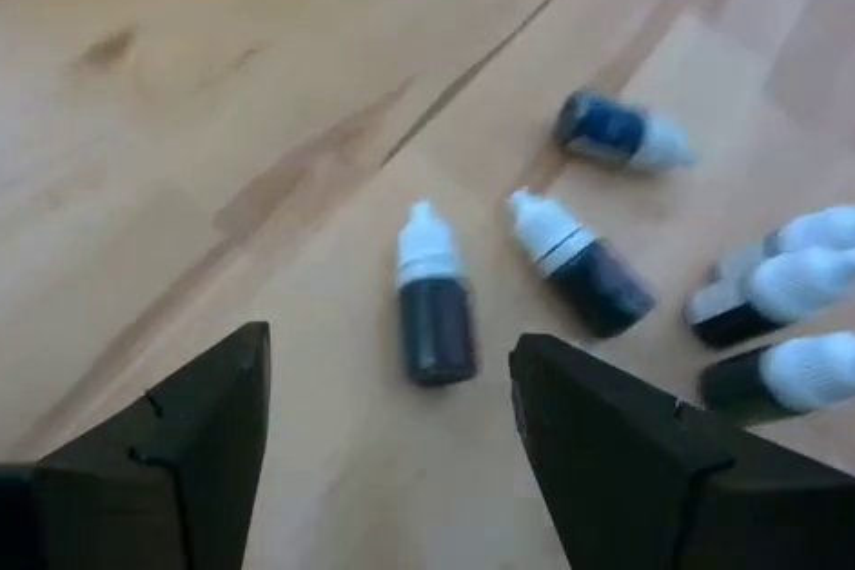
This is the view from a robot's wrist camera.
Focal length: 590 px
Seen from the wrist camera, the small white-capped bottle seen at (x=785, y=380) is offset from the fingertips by 3.9 inches right.
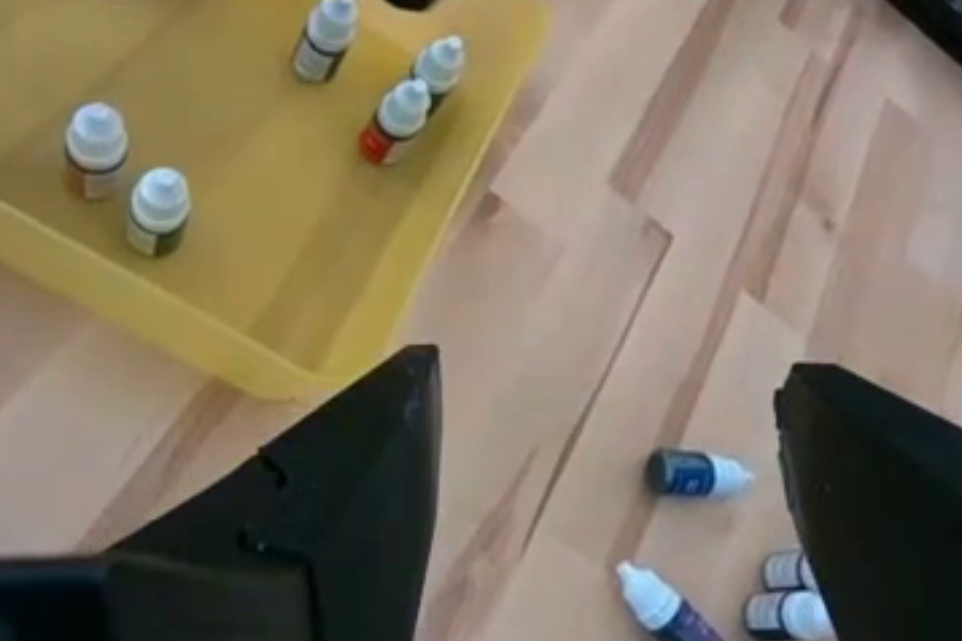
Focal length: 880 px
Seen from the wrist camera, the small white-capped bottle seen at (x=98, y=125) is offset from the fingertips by 5.9 inches left.
